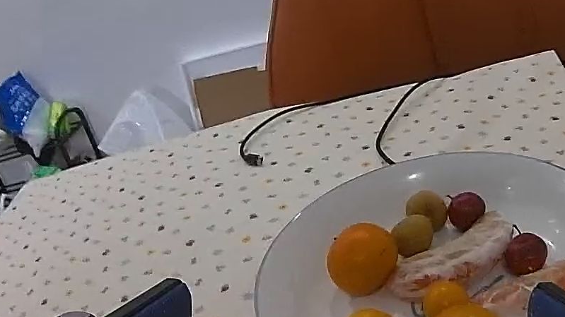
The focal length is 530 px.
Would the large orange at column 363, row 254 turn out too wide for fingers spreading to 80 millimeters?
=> No
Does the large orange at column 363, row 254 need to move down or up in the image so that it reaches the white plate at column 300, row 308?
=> Down
